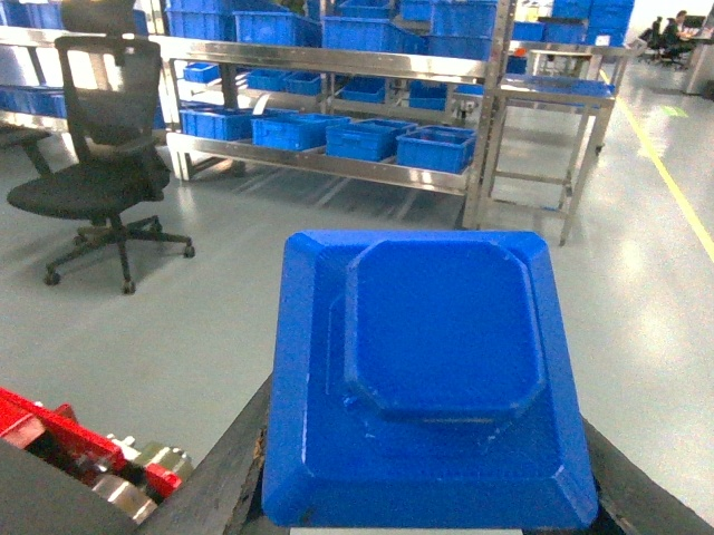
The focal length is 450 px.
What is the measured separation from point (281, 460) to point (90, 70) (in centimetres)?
243.4

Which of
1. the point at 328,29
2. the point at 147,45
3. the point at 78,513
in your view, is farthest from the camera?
the point at 328,29

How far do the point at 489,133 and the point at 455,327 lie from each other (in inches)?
95.93

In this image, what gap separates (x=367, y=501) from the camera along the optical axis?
61 millimetres

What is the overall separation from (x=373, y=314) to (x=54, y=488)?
433 mm

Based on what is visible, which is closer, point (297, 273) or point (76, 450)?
point (297, 273)

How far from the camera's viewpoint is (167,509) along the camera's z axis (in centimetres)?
6.3

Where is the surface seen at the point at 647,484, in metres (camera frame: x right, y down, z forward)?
(0.044, 0.032, 0.070)

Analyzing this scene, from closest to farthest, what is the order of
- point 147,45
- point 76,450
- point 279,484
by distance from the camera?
1. point 279,484
2. point 76,450
3. point 147,45

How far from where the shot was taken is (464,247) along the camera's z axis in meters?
0.070

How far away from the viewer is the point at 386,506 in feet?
0.205

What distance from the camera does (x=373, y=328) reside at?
0.208 ft

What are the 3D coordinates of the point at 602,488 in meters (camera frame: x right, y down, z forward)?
(0.034, 0.030, 0.064)

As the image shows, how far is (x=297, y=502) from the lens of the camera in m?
0.061

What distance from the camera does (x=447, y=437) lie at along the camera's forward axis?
6.3cm

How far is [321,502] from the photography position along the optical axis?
0.061 m

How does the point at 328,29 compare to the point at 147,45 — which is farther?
the point at 328,29

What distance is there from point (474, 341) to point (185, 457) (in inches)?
18.46

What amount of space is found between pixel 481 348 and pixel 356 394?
1.9 cm

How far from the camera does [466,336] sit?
6.5cm

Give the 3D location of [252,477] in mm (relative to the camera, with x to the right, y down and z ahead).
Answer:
(-16, 29, 65)

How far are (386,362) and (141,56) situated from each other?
7.546 feet

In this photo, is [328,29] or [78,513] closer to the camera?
[78,513]
